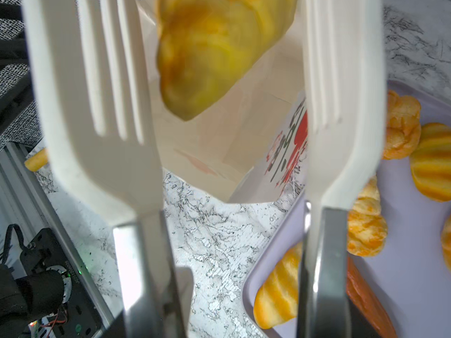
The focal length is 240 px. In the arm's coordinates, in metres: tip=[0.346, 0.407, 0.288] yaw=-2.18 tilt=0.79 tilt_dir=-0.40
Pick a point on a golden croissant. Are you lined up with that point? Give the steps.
Golden croissant: pixel (221, 24)
Going straight down, the gripper lands at: (282, 233)
Error right in the image ≈ -0.004 m
Error up in the image ≈ 0.090 m
Image right, in the arm's axes = (cos(yaw), sin(yaw)) = (cos(-2.18), sin(-2.18)) = (-0.572, -0.820)
Image up, in the arm's axes = (-sin(yaw), cos(yaw)) = (0.820, -0.572)
Move = error right · image right + error up · image up = -0.004 · (-0.572, -0.820) + 0.090 · (0.820, -0.572) = (0.076, -0.048) m
New position = tip + move = (0.346, 0.407) + (0.076, -0.048) = (0.422, 0.359) m
Length of the move = √(0.076² + (-0.048)²) = 0.090 m
Lined up (within 0.02 m)? 0.090 ≥ 0.02, so no
